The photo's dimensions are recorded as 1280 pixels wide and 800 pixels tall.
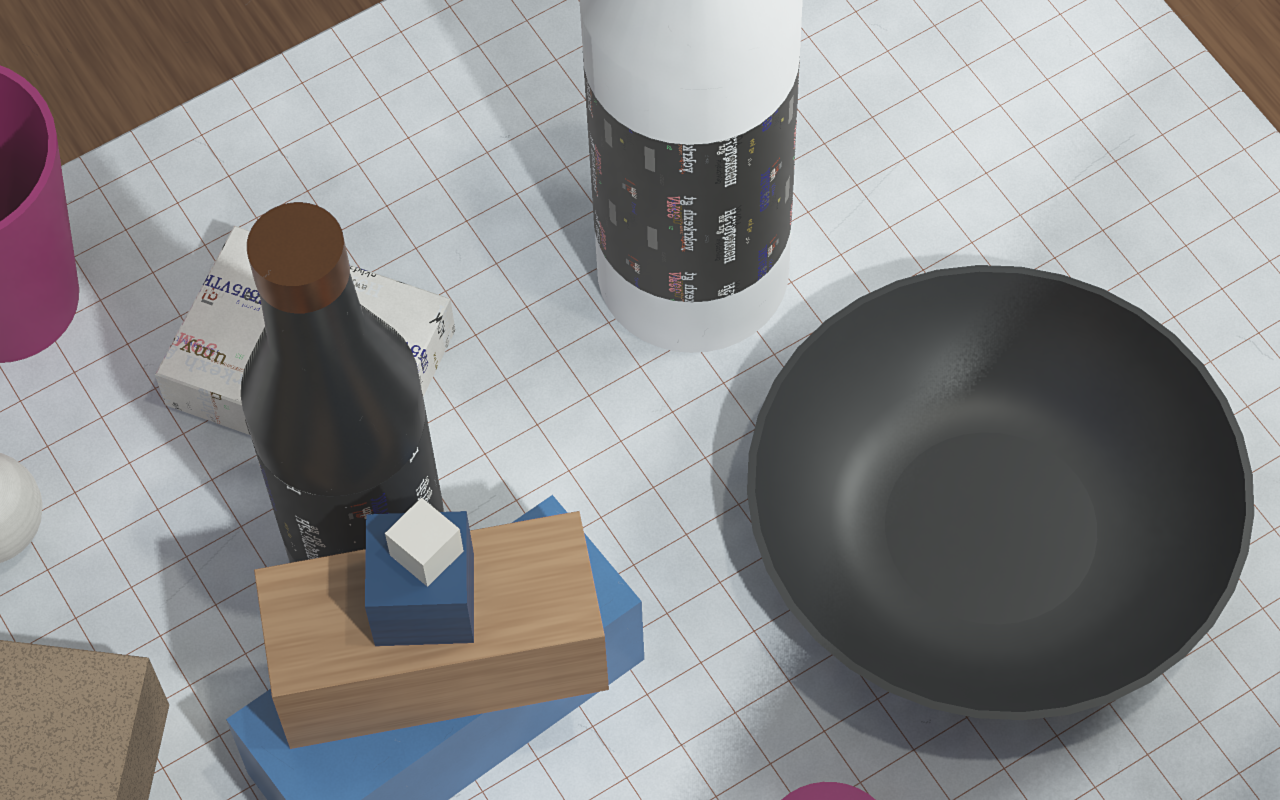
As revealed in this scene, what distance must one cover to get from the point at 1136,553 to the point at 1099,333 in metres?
0.09

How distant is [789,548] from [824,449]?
0.05m

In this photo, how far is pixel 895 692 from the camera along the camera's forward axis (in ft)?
3.37

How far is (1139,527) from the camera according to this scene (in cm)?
109.1

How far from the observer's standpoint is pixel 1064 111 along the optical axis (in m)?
1.19

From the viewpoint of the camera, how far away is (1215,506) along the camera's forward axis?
1.07m

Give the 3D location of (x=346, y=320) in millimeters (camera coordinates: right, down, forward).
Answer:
(-93, -25, 920)

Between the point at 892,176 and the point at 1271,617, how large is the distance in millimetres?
235

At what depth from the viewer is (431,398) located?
3.709 feet

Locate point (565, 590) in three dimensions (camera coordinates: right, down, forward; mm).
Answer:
(-25, 64, 980)

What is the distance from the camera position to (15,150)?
111.3 centimetres

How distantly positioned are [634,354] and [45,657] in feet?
0.84

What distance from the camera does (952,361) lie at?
1117mm

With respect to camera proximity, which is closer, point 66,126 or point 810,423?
point 810,423

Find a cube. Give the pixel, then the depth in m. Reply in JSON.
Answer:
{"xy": [424, 542], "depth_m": 0.934}

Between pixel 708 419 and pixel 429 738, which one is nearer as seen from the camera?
pixel 429 738

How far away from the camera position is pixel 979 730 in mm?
1062

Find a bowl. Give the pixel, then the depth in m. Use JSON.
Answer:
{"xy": [1000, 492], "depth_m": 1.102}

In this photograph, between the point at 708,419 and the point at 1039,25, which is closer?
the point at 708,419
